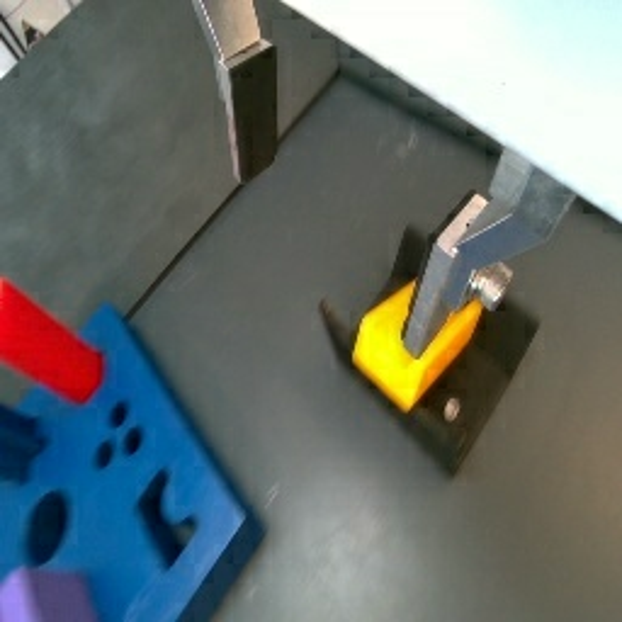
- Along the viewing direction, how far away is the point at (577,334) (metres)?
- 0.299 m
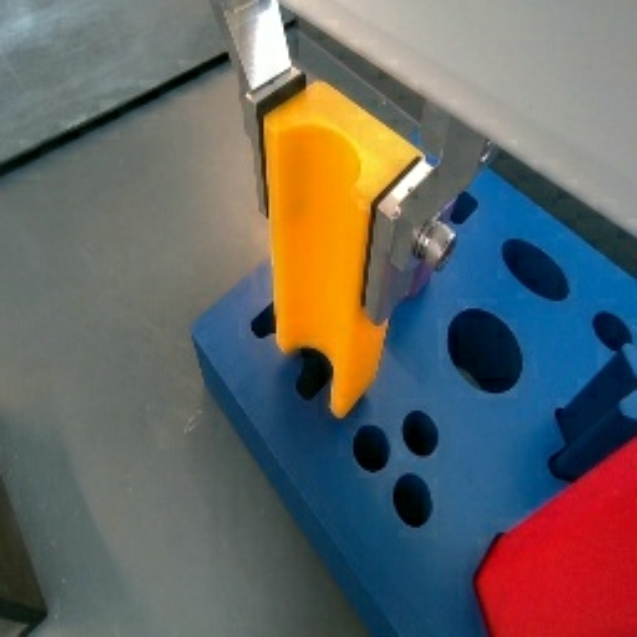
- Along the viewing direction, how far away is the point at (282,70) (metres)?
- 0.133 m
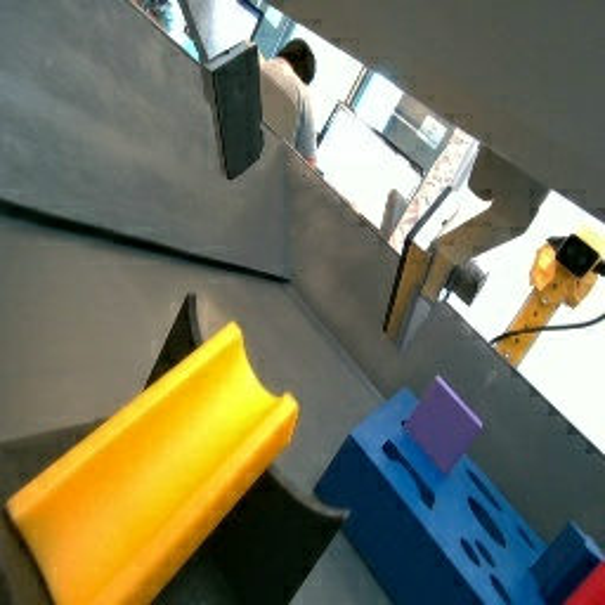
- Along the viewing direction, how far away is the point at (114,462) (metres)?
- 0.143 m
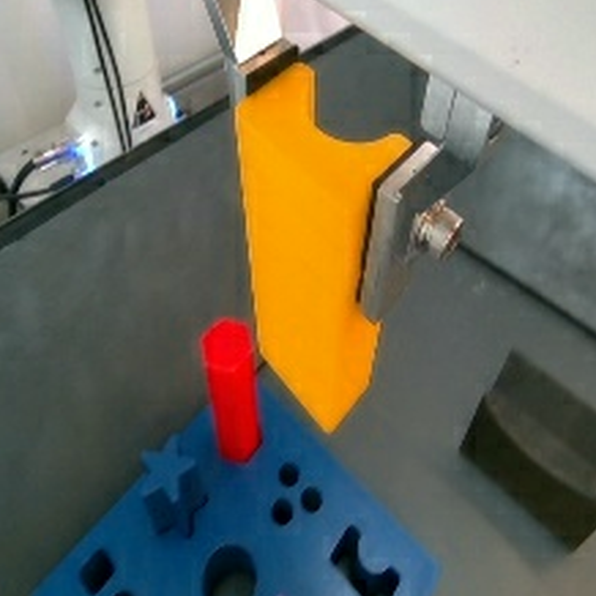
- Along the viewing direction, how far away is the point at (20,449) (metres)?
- 0.355 m
